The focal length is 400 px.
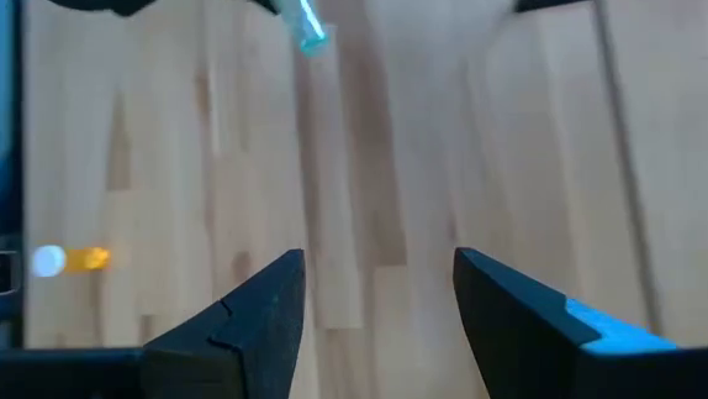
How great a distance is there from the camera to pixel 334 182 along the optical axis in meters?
0.36

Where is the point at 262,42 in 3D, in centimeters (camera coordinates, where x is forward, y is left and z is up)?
(38.2, 8.9, 15.1)

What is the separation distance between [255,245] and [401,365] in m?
0.17

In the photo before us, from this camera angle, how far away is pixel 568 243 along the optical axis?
1.036 ft

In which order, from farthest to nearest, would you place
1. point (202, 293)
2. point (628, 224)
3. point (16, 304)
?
point (16, 304)
point (202, 293)
point (628, 224)

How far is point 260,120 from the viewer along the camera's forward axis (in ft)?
1.23

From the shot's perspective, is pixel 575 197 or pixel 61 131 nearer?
pixel 575 197

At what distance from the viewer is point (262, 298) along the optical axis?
0.242 ft

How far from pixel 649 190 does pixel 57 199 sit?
1.811 ft

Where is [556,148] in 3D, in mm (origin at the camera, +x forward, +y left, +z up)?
(322, -163, 41)

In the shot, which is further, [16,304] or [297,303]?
[16,304]

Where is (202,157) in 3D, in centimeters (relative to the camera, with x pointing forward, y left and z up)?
(38.5, 14.7, 4.1)

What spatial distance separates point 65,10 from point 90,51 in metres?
0.06

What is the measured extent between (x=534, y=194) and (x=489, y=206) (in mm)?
37

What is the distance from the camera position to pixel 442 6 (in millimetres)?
351

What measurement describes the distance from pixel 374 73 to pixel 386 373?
0.26 m

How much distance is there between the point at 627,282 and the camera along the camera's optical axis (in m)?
0.31

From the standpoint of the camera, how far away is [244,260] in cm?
36.8

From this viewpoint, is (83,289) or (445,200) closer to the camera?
(445,200)

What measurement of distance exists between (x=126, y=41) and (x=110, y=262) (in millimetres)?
230

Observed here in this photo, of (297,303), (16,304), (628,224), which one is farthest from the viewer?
(16,304)

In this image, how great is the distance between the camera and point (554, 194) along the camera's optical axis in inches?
12.60

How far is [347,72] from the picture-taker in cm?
36.3
